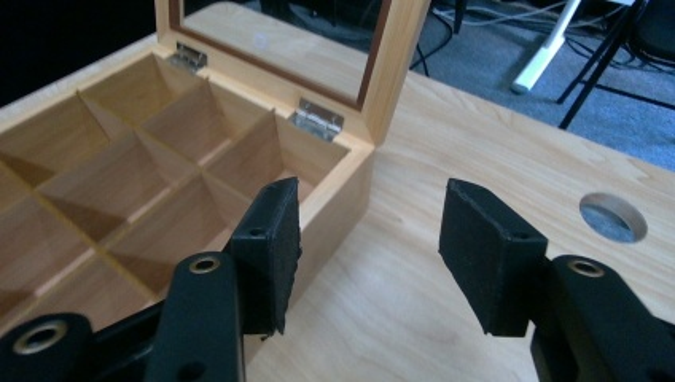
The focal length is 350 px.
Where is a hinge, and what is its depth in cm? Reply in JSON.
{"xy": [312, 118], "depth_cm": 24.5}
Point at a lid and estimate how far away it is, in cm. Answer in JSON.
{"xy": [258, 40], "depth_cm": 30.2}
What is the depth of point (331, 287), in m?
0.244
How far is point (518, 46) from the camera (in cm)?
153.9
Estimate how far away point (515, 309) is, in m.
0.075
